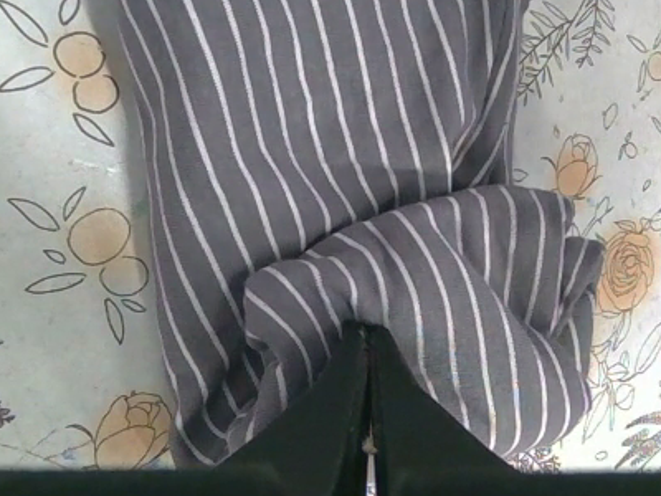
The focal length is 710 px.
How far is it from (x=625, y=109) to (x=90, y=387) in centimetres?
16.9

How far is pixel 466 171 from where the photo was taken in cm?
16.4

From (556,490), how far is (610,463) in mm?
219

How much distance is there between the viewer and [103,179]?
0.150 m

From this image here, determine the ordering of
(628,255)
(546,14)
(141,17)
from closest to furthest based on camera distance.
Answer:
(141,17) < (546,14) < (628,255)

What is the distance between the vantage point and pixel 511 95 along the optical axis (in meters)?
0.168

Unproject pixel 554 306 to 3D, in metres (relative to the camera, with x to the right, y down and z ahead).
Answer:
(0.050, 0.013, 0.155)

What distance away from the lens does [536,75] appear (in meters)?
0.196

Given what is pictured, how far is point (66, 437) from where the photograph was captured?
0.501 ft

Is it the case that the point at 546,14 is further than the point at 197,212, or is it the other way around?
the point at 546,14

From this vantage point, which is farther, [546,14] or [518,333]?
[546,14]

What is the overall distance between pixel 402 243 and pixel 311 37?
0.152 ft

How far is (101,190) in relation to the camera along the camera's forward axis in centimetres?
15.0

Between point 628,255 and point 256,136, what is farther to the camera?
point 628,255

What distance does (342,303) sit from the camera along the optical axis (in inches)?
5.51

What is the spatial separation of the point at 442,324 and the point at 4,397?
0.089 metres

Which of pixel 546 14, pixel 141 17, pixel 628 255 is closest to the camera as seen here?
pixel 141 17

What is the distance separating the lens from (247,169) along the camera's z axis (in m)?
0.145

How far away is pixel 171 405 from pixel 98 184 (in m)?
0.051

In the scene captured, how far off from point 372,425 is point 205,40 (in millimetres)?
82

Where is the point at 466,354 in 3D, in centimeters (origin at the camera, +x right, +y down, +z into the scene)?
(2.9, 2.2, 14.6)

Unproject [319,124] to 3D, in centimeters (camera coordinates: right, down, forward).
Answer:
(-0.2, -2.6, 15.0)

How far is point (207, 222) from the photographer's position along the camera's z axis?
0.473 ft
